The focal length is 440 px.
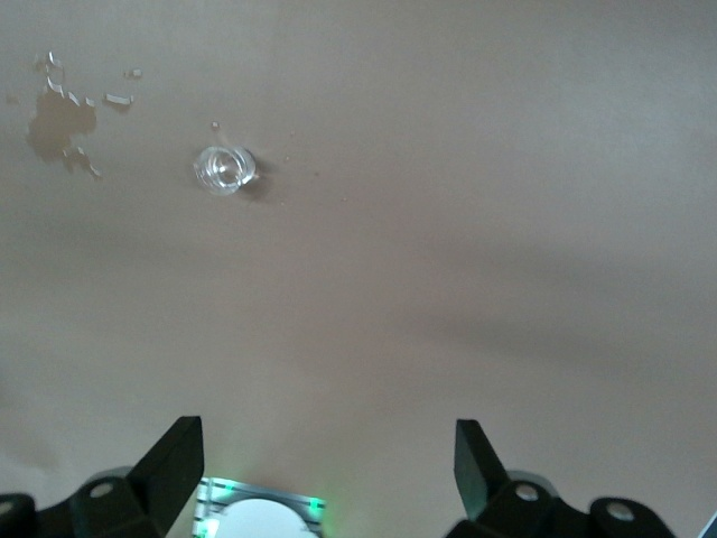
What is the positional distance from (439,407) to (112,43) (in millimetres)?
595

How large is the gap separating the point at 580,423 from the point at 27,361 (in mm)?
783

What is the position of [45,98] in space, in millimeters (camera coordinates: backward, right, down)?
(-486, -357, -195)

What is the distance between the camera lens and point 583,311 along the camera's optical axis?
1.804 ft

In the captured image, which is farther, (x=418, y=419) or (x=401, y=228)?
(x=418, y=419)

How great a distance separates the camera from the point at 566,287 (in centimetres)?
54.0

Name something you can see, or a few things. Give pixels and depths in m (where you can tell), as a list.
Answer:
- small wet spill (62, 123): 0.494 m
- tiny clear glass cup (225, 168)

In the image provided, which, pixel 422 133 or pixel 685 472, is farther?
pixel 685 472

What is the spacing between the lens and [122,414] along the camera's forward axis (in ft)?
2.06

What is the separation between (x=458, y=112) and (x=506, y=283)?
0.21m

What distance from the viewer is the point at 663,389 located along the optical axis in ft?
1.92

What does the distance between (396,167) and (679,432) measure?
547 mm

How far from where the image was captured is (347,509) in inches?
26.50

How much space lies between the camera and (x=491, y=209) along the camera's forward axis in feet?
1.68

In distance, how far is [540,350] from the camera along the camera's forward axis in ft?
1.87

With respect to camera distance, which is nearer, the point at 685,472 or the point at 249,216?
the point at 249,216

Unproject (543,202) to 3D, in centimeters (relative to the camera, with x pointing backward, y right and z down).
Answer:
(-50.6, 21.4, -8.0)

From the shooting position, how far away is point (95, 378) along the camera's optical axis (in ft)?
2.00
